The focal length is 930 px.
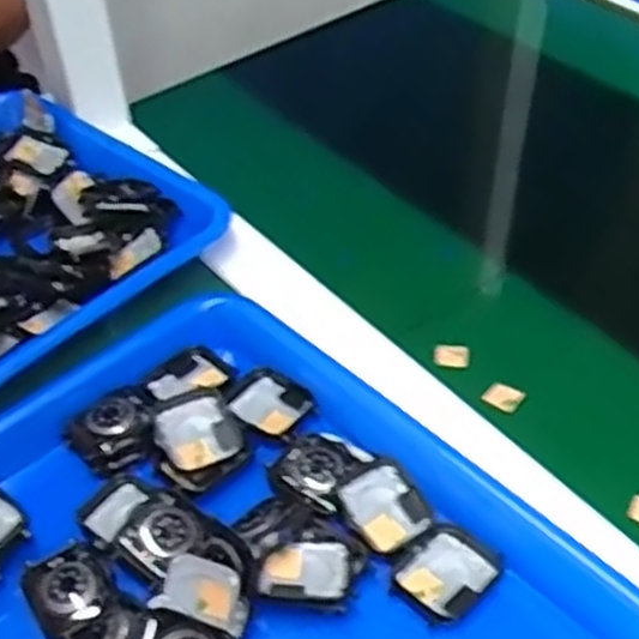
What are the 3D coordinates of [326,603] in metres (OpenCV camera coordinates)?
(0.003, 0.122, 0.390)

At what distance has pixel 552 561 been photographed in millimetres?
405

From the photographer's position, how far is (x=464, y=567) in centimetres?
41.1

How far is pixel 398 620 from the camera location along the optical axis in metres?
0.397

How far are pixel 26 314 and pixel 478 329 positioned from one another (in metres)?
0.453

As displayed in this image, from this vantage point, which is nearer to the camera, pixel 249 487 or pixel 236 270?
pixel 249 487

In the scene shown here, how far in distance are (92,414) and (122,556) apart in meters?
0.087

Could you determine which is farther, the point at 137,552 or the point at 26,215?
the point at 26,215

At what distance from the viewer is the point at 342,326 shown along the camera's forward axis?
1.915 ft

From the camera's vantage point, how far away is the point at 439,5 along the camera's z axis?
86.1cm

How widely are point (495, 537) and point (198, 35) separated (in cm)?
109.6

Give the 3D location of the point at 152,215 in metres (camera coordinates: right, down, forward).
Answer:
(-0.102, -0.063, 0.573)

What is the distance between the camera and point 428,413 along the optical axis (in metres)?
0.563

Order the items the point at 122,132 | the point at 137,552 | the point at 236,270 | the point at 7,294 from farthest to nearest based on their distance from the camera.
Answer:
the point at 122,132
the point at 236,270
the point at 7,294
the point at 137,552

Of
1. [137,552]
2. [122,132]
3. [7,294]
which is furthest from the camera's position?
[122,132]

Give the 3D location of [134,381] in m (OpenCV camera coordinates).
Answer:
(-0.099, 0.034, 0.494)

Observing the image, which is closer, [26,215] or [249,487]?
[249,487]

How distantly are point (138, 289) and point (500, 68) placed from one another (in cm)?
48.9

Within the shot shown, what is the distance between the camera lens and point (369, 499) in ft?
1.424

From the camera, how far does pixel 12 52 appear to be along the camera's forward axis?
101.0cm

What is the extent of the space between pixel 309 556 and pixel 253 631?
0.043 m

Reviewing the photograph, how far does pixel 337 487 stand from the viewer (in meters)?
0.434

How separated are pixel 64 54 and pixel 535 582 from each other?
1.512 ft
